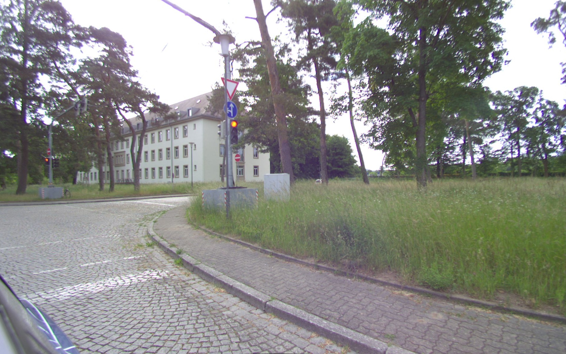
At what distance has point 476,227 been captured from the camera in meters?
4.23

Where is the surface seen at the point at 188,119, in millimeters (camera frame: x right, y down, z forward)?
(-15394, -9411, 50488)

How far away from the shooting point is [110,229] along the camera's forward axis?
948 centimetres

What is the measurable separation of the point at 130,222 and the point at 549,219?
469 inches

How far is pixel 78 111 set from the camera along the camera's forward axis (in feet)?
82.4

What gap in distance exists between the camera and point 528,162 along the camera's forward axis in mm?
79169

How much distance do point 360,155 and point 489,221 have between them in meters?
29.9

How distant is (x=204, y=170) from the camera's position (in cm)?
4924

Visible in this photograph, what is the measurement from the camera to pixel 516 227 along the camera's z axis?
3.75 m

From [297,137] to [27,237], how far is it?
1964 centimetres

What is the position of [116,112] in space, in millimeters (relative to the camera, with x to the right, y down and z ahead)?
(-14681, -5612, 26712)

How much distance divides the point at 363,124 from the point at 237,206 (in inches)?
708

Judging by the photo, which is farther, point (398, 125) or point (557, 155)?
point (557, 155)

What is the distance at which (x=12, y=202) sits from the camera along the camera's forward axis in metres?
22.9

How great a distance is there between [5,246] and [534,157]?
105m

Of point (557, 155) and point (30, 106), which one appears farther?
point (557, 155)

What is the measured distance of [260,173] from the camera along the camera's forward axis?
195 ft

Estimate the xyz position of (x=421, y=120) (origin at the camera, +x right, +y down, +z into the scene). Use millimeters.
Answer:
(8605, -3257, 17643)

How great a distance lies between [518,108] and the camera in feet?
258

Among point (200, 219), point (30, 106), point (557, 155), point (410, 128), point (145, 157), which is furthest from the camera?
point (557, 155)

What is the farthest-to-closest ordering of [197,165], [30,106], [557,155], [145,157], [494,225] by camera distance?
[557,155], [145,157], [197,165], [30,106], [494,225]

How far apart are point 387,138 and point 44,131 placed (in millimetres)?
28650

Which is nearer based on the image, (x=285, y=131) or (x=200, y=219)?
(x=200, y=219)
